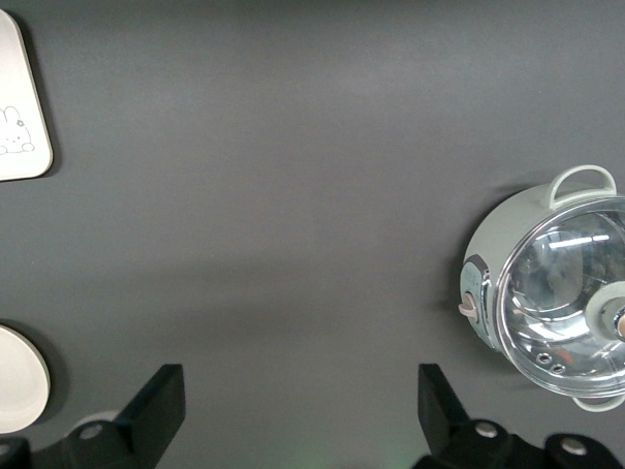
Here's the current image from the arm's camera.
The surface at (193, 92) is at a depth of 54.4 cm.
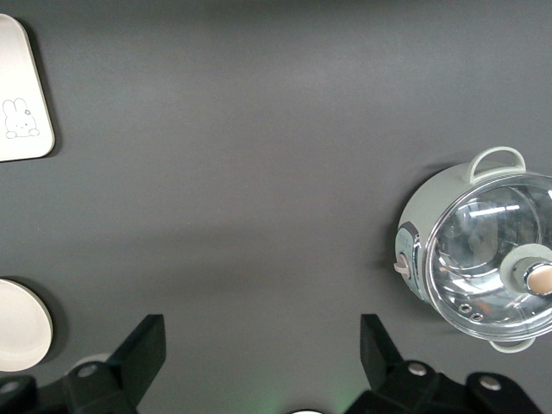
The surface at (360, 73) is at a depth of 52.4 cm.
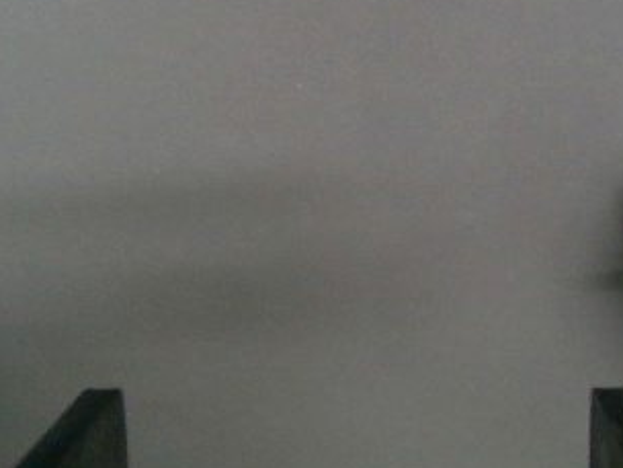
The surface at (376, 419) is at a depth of 65.0 cm.
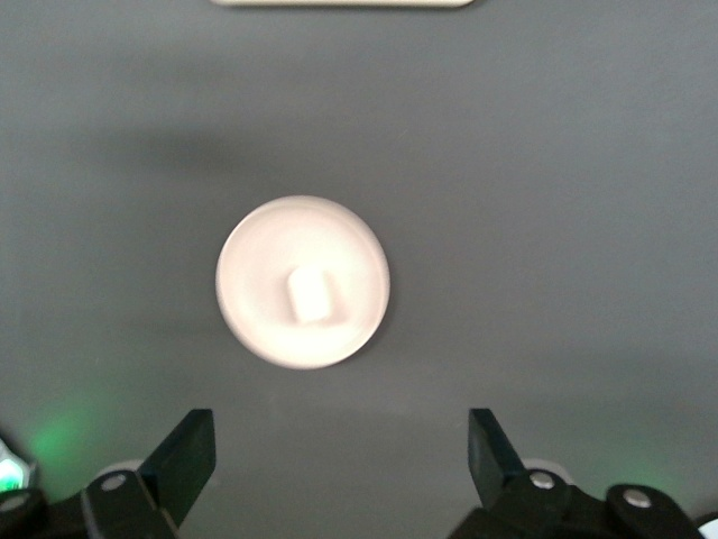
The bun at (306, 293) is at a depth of 47.8 cm.
